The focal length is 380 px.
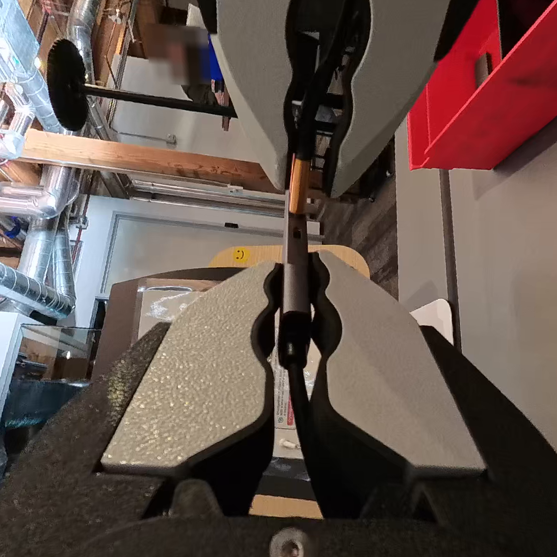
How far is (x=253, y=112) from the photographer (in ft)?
0.414

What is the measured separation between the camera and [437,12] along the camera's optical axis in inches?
4.21

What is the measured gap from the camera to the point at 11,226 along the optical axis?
11.393ft

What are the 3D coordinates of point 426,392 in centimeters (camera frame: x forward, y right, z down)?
(7.5, 3.0, 2.3)

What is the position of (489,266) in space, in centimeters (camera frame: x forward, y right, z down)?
(44.2, 25.5, -1.3)

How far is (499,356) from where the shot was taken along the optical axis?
40.7 centimetres

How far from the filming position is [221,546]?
49 mm

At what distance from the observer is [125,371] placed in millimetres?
82

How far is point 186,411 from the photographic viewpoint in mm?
73

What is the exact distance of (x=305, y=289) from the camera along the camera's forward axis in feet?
0.365

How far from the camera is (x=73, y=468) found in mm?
64

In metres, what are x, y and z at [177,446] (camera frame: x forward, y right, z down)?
(0.066, -0.017, 0.029)
